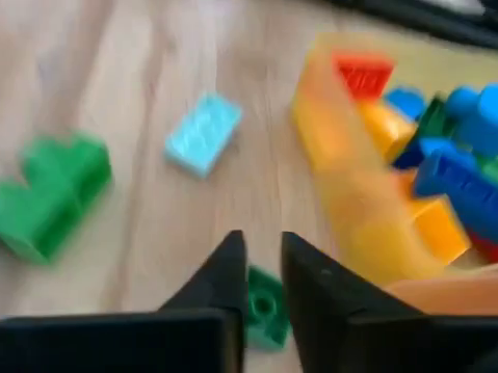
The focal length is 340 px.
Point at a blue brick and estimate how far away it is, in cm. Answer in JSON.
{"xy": [198, 140], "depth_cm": 22.2}
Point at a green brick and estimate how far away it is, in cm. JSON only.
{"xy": [31, 212], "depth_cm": 15.0}
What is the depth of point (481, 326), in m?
0.035
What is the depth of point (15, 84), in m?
0.219
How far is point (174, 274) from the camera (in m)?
0.184
